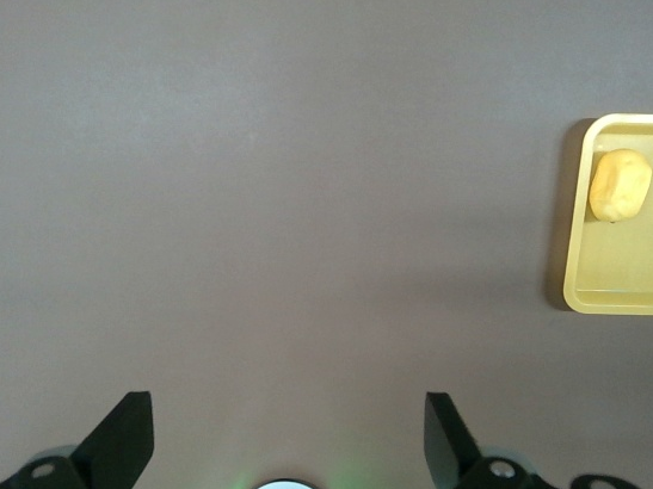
Q: Left or right: in which direction does the tray at (x=577, y=296) need to move to be horizontally centred, with the camera kept still?
A: left
Q: Judging by the image, which way, down or up, should the tray at (x=577, y=296) go to reach the potato?
A: up
Q: Tell me: right or left, which way does the potato have to move to be centred across the width of the photo?
A: left
